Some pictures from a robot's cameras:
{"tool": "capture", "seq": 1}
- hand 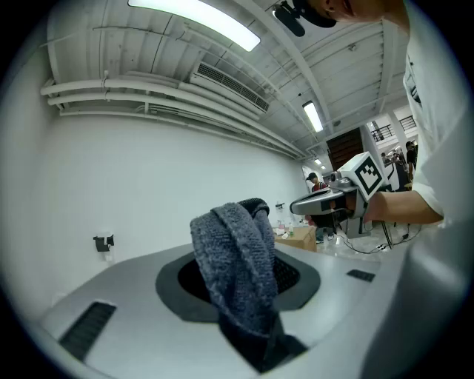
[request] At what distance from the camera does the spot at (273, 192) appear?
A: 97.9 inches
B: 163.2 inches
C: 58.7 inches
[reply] A
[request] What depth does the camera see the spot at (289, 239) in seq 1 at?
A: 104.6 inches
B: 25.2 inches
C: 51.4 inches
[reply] C
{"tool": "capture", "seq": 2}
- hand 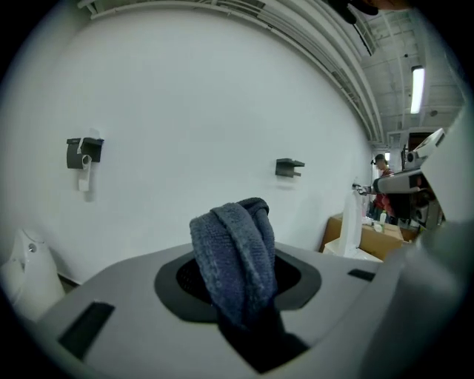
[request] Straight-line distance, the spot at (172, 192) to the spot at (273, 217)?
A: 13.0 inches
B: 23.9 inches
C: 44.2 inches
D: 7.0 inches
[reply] B
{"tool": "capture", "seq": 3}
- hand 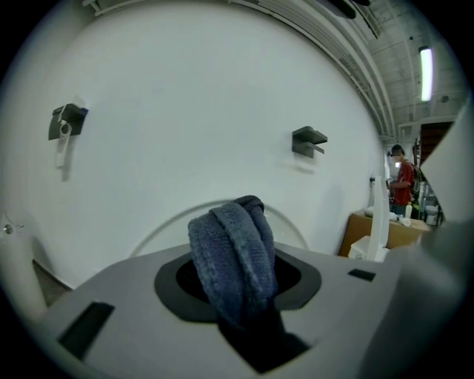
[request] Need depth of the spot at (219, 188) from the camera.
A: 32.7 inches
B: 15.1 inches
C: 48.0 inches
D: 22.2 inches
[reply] B
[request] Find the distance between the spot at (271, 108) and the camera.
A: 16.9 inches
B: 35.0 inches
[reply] A
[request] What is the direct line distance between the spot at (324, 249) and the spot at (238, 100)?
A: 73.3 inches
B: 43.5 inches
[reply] B
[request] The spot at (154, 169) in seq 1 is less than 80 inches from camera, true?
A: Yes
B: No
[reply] A
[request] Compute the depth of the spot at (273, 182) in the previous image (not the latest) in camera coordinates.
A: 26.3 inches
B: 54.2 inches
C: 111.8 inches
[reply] A
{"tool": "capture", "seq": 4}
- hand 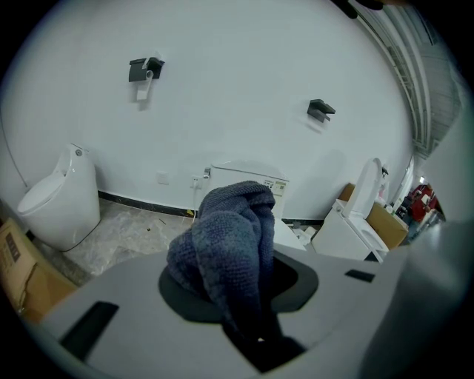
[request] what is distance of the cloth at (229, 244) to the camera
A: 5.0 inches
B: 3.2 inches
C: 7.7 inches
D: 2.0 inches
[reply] D
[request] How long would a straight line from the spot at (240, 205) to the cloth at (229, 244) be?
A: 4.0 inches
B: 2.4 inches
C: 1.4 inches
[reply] C
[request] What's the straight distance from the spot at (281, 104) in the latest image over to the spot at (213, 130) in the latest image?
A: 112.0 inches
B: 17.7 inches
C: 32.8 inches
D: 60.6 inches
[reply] B
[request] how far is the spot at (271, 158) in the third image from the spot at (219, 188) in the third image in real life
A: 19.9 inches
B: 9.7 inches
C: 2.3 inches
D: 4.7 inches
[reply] B
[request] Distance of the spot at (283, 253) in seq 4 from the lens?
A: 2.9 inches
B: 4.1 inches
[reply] A
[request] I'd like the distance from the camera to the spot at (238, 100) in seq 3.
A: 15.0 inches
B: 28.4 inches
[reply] A
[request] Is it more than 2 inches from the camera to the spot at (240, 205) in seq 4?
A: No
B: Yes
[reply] B
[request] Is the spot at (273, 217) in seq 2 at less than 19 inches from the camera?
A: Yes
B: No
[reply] B
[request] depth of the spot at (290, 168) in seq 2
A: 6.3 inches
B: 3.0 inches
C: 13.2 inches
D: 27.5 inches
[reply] D
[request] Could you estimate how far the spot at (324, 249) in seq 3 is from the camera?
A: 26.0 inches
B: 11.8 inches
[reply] A
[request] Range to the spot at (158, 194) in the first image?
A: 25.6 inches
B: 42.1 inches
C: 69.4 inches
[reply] B
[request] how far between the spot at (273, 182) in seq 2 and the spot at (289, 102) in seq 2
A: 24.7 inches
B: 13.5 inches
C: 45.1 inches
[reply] A
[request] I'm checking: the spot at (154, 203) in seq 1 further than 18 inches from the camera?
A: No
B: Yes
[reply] B
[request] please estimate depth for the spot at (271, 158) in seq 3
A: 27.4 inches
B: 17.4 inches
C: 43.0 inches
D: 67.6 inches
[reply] B
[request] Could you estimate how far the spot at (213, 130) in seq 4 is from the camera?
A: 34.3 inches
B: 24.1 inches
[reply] B
